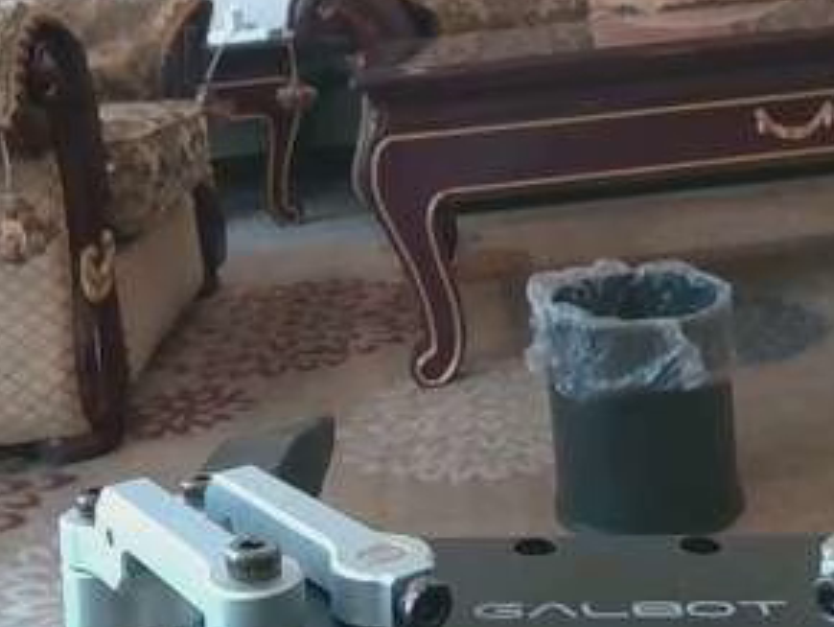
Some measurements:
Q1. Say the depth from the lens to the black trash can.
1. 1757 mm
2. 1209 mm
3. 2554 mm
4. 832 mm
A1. 2. 1209 mm

